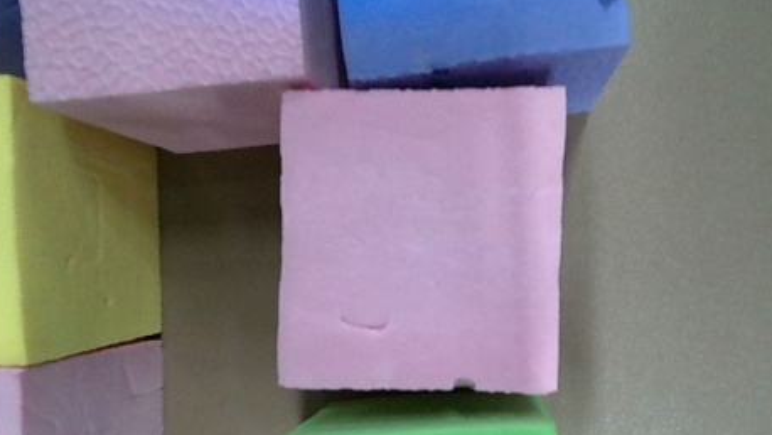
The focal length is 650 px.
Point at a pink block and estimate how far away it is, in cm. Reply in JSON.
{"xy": [420, 196], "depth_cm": 13.6}
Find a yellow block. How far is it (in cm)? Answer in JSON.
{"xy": [39, 201], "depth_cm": 14.9}
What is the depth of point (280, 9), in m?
0.133
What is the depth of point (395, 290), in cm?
13.7
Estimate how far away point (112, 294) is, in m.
0.176
